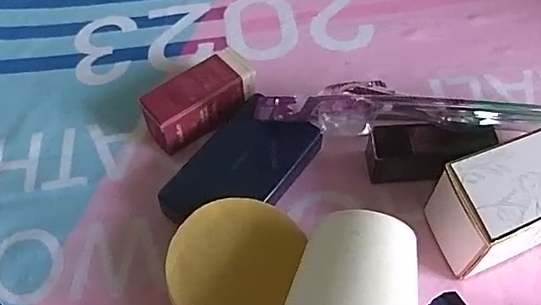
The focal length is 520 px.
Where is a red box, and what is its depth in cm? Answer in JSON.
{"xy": [198, 109], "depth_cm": 30.3}
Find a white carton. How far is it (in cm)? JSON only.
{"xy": [530, 191], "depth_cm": 22.0}
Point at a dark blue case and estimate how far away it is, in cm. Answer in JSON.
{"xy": [243, 166], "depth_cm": 28.3}
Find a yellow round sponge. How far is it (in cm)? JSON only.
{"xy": [230, 273], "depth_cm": 24.6}
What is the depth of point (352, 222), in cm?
22.2
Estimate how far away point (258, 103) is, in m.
0.301
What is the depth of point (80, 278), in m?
0.279
